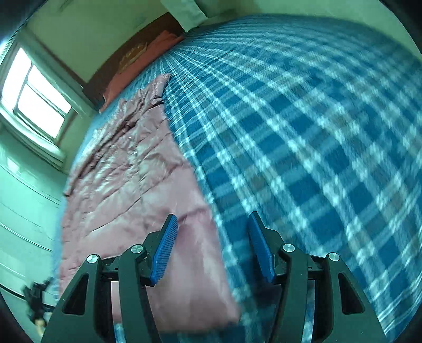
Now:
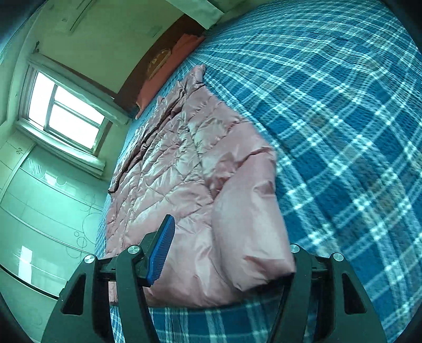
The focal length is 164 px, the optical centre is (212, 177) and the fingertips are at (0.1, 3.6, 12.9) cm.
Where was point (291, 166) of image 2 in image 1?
[222, 228]
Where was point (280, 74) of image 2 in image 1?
[234, 112]
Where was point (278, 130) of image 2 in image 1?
[215, 183]
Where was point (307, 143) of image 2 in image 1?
[240, 207]
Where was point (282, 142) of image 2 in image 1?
[217, 200]
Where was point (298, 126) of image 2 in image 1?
[237, 184]
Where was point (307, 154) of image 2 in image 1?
[238, 218]
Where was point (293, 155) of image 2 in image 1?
[225, 215]
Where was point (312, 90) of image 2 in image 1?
[262, 140]
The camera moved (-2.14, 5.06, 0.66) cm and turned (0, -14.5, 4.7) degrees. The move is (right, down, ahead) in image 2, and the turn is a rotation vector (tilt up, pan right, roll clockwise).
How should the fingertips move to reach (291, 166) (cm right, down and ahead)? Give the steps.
In image 1: (222, 228)
Lens distortion: small
With the camera's turn undone = (222, 228) rotated by (0, 14.5, -4.7) degrees = (270, 228)
Disparity in y = 228 − 166 = 62 px
Pixels from centre = 228 − 177 = 51 px
Depth = (focal length × move down − pixels from centre × move ahead) ÷ disparity = (164 × 5.06 − 51 × 0.66) ÷ 62 = (829.84 − 33.66) ÷ 62 = 796.18 ÷ 62 = 12.8 cm
Right of the camera ≈ 6.7 cm
Down from the camera ≈ -0.9 cm
Offset = (right, down, depth) − fingertips = (6.7, -0.9, 12.8) − (0.1, 3.6, 12.9) = (6.6, -4.5, -0.1) cm
If I closed now, would that point be between the fingertips? no
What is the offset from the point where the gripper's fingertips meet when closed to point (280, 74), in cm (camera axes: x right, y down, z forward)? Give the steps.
In image 1: (234, 112)
Lens distortion: too large to triangulate
Depth ≈ 17.5 cm
Right of the camera ≈ 9.2 cm
Down from the camera ≈ -14.0 cm
Offset = (right, down, depth) − fingertips = (9.2, -14.0, 17.5) − (0.1, 3.6, 12.9) = (9.1, -17.6, 4.6) cm
If I closed now, would that point be between the fingertips? no
